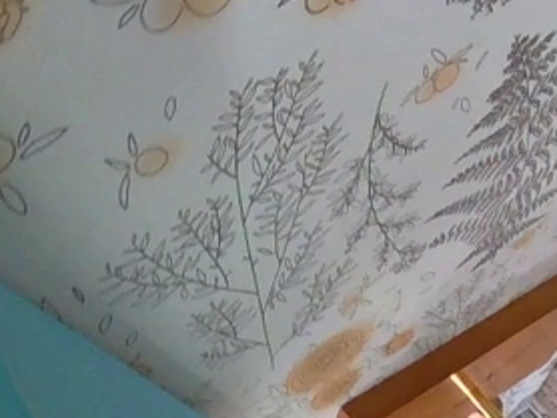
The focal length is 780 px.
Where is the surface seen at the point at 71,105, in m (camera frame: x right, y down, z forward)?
(-0.039, -0.019, 0.156)

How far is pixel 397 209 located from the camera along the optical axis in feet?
0.89

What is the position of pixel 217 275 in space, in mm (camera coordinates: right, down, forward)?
(-17, 20, 231)

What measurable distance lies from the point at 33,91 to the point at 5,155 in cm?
1.5

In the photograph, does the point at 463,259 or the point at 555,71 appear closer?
the point at 555,71

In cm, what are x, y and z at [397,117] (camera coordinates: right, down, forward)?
(3.5, -2.6, 22.8)

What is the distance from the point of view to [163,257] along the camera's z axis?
8.23 inches

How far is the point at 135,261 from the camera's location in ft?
0.67

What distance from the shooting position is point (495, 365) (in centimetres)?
46.2

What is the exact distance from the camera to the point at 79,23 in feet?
0.47

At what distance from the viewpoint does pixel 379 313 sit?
0.33 m

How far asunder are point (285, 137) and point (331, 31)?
31mm

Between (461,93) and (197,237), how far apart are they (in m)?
0.09

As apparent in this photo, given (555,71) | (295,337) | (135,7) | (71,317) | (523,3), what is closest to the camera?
(135,7)

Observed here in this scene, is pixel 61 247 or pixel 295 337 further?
pixel 295 337

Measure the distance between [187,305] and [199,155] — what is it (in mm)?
61

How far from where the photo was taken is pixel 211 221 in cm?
21.1

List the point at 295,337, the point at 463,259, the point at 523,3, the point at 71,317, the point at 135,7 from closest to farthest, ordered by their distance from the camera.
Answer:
the point at 135,7 < the point at 71,317 < the point at 523,3 < the point at 295,337 < the point at 463,259

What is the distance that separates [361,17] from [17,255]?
0.10 meters

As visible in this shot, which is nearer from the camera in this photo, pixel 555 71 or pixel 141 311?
pixel 141 311

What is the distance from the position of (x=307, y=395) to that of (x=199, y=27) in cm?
22.9

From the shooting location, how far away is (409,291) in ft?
1.10

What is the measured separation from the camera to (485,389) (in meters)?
0.50
